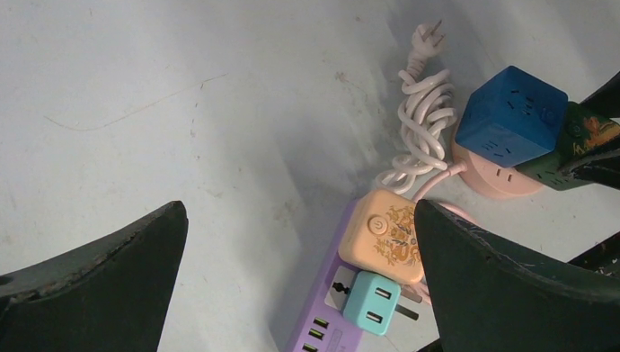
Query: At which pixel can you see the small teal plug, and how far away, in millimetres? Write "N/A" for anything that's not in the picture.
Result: (375, 302), 283 mm
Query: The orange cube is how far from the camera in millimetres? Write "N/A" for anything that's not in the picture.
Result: 277 mm.
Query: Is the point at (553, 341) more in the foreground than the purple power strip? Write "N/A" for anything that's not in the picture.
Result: Yes.
